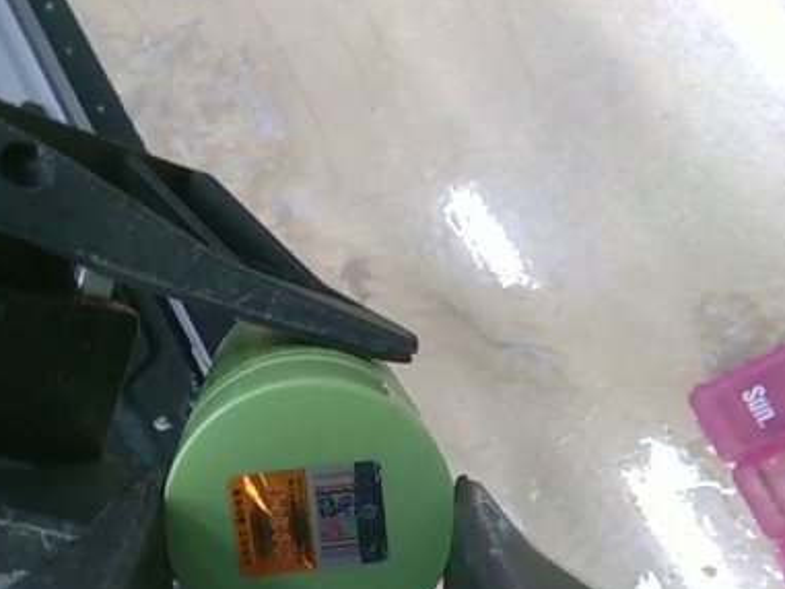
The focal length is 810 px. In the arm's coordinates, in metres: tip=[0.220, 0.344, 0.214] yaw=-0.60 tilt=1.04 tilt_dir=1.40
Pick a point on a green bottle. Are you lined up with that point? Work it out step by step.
Green bottle: at (308, 499)
Going straight down, the gripper lands at: (313, 497)
Offset right in the image: about 0.010 m
Offset up in the image: about 0.002 m
Image right, in the arm's axes = (cos(yaw), sin(yaw)) = (cos(-0.60), sin(-0.60)) = (0.825, -0.565)
Image up, in the arm's axes = (-sin(yaw), cos(yaw)) = (0.565, 0.825)
Move = offset right * image right + offset up * image up = 0.010 * (0.825, -0.565) + 0.002 * (0.565, 0.825) = (0.009, -0.004) m
Target = tip + move = (0.220, 0.344) + (0.009, -0.004) = (0.229, 0.340) m
Length of the move = sqrt(0.009^2 + (-0.004)^2) = 0.010 m
Lined up (within 0.02 m)? 0.010 < 0.02, so yes
